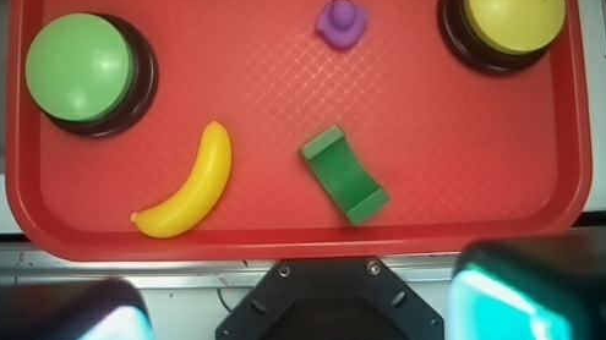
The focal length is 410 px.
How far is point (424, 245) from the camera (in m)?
0.27
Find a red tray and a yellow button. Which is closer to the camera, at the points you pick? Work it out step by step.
Red tray: at (289, 214), depth ≈ 28.3 cm
Yellow button: at (513, 3), depth ≈ 25.6 cm
Depths: 25.6 < 28.3
Answer: yellow button
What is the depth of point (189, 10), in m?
0.29
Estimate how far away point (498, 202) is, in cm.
28.9
